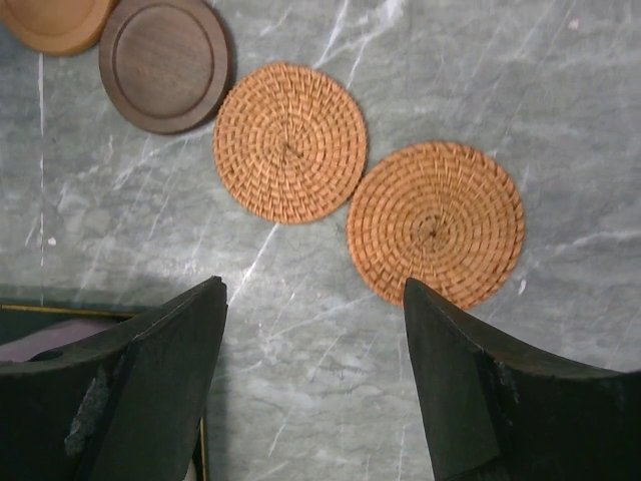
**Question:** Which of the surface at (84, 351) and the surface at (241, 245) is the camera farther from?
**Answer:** surface at (241, 245)

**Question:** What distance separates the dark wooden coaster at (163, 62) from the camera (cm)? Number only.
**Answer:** 24.7

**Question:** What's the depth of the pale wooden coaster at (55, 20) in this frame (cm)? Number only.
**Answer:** 25.2

